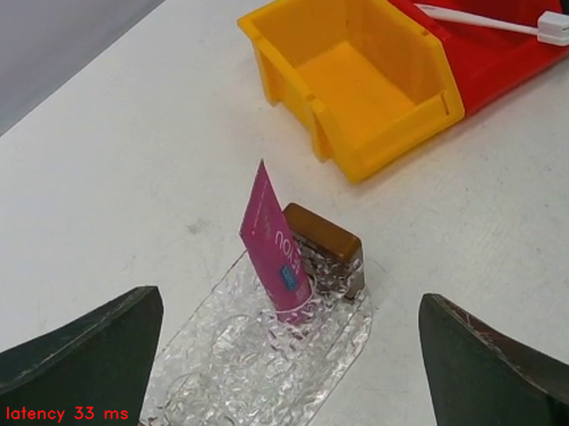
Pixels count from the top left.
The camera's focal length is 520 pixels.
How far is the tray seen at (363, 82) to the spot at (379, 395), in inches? About 11.9 in, straight-line.
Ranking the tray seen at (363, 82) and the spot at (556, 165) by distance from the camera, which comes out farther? The tray seen at (363, 82), I'd say.
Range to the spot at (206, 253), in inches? Close to 17.5 in.
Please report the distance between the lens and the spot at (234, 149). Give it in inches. Somewhere near 19.7 in.
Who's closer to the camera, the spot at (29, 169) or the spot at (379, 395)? The nearer one is the spot at (379, 395).
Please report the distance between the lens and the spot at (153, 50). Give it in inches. 23.5 in from the camera.
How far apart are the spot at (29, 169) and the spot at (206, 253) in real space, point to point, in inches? Close to 8.7 in.
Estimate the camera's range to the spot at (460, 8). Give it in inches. Maybe 21.6 in.
